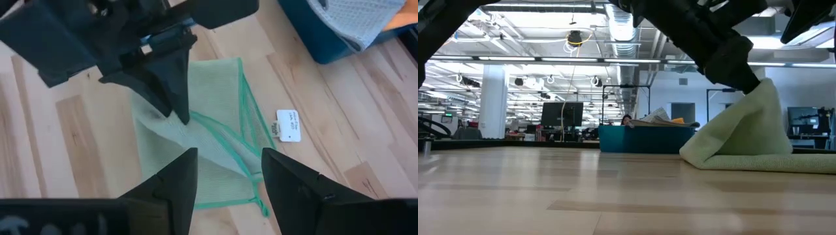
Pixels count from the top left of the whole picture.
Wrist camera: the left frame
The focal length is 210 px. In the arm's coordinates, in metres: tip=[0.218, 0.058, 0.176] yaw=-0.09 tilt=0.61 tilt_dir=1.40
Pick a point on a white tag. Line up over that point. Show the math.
White tag: at (287, 126)
Going straight down, the gripper lands at: (211, 166)
Offset right in the picture ≈ 0.116 m
Offset up in the picture ≈ 0.059 m
Picture right, in the arm's axes = (cos(yaw), sin(yaw)) = (cos(-0.09), sin(-0.09)) = (0.996, -0.090)
Picture up, in the arm's axes = (-sin(yaw), cos(yaw)) = (0.090, 0.996)
Move = offset right · picture right + offset up · picture up = 0.116 · (0.996, -0.090) + 0.059 · (0.090, 0.996) = (0.121, 0.048) m
New position = tip + move = (0.218, 0.058) + (0.121, 0.048) = (0.339, 0.106) m
Length of the move = √(0.121² + 0.048²) = 0.130 m
Already lined up (within 0.02 m)? 0.130 ≥ 0.02, so no
